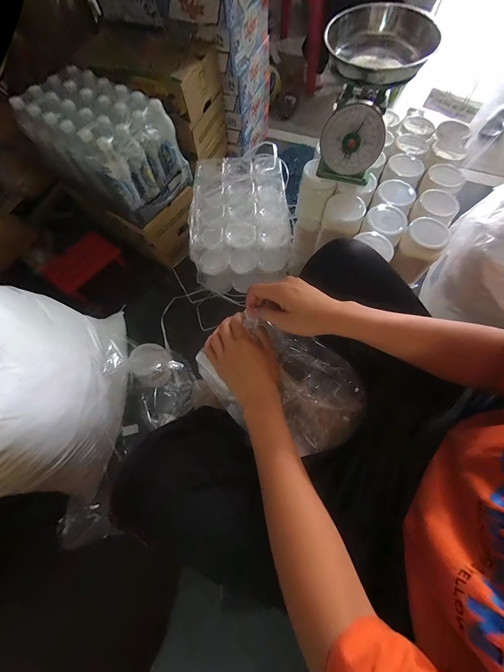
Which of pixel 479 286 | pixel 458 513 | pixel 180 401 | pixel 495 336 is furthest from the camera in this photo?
pixel 180 401

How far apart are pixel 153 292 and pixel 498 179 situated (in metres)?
2.03

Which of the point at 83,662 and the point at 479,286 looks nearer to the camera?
the point at 479,286

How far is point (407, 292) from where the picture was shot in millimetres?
431

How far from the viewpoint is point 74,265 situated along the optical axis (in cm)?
108.9

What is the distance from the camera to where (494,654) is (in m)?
0.16

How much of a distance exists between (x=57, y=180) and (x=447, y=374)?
1.22 meters

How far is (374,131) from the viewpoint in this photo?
0.51 meters

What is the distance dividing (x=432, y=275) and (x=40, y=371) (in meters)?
0.94

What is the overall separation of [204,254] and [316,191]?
374mm

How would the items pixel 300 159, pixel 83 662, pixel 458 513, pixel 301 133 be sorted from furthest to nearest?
pixel 301 133
pixel 300 159
pixel 83 662
pixel 458 513

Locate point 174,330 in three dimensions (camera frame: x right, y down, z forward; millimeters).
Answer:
(-326, -24, 1107)

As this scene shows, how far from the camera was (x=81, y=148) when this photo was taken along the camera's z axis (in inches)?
27.85

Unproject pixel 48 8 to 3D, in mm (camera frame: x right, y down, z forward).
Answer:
(-824, -1337, 1040)

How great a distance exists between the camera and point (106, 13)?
868 mm

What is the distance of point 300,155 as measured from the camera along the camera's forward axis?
1252 mm

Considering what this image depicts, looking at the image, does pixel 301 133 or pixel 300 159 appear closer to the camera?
pixel 300 159

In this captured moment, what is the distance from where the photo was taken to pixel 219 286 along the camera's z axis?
3.088 ft

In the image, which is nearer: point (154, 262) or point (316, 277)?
point (316, 277)

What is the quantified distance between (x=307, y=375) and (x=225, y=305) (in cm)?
82.0

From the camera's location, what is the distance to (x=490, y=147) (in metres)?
1.61

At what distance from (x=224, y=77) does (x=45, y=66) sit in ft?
1.88

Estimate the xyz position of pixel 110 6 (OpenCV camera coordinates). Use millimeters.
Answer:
(-470, -1109, 847)
